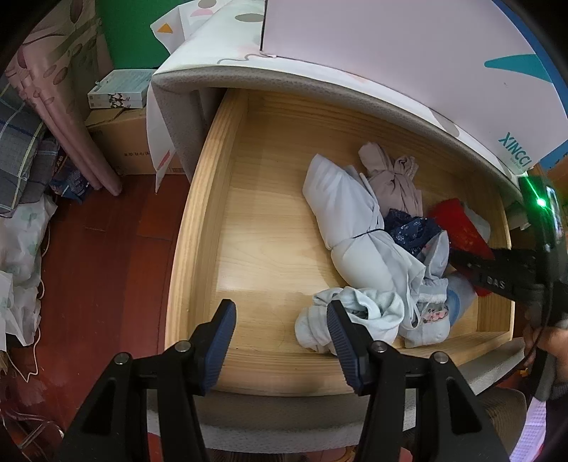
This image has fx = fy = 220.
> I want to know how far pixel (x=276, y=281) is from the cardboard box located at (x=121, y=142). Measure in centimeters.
approximately 51.8 centimeters
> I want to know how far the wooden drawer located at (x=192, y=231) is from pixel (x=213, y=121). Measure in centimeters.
approximately 10.3 centimeters
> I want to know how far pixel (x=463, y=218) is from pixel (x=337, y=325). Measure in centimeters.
approximately 24.3 centimeters
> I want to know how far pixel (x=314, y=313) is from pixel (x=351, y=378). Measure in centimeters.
approximately 8.8 centimeters
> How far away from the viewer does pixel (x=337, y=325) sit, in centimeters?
approximately 9.5 centimeters
